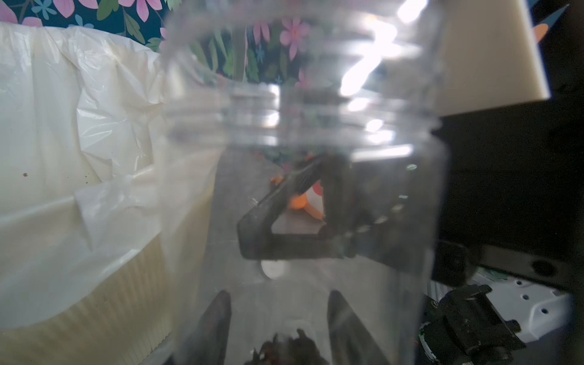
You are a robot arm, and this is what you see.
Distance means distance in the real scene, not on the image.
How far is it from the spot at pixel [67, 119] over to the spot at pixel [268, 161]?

About 10.7 in.

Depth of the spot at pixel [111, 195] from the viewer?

3.7 in or so.

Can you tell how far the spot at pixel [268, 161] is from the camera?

The spot at pixel [268, 161] sits about 4.4 in away.

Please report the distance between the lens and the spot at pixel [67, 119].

About 9.1 in from the camera.

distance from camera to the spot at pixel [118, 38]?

About 9.0 in.

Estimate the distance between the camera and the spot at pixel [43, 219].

It's about 3.2 in away.

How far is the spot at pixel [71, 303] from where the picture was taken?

Depth: 3.4 in.

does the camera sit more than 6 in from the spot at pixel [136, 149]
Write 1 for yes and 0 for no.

1

